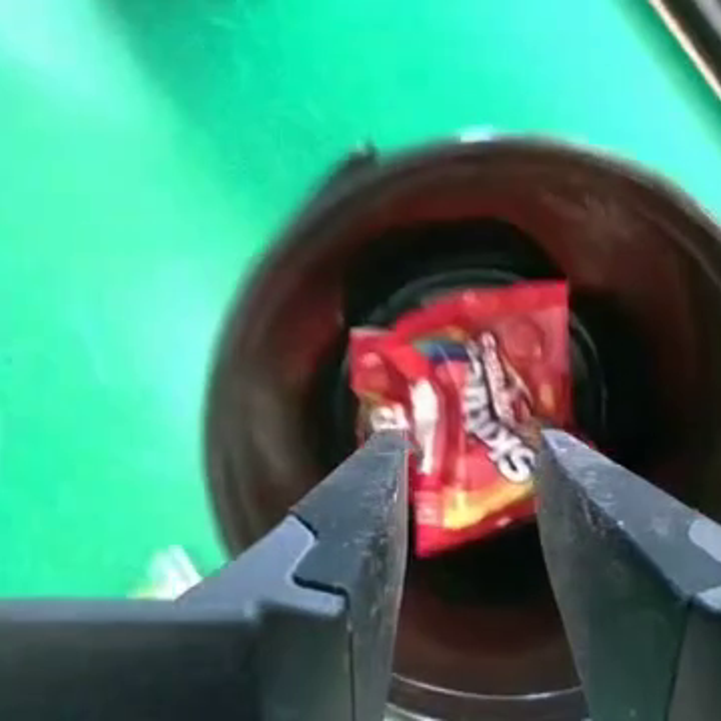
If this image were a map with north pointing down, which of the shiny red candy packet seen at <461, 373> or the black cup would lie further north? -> the shiny red candy packet
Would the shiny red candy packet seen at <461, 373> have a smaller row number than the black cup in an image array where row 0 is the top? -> no
